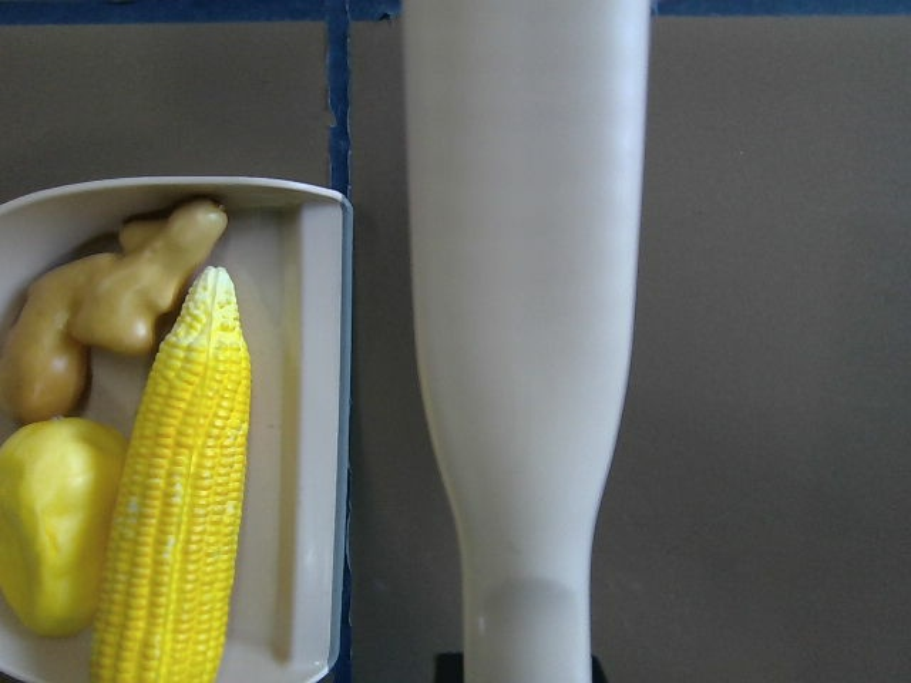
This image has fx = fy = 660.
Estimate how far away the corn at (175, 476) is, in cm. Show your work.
Physical size ~ 4.4 cm
Edges: (124, 470), (242, 486)
Size in the image = sqrt((242 - 124)**2 + (486 - 470)**2) = 119 px
Depth = focal length * physical size / size in the image = 660 * 4.4 / 119 = 24.4 cm
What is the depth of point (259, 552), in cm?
29.6
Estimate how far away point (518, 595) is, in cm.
13.1
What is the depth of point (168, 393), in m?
0.247
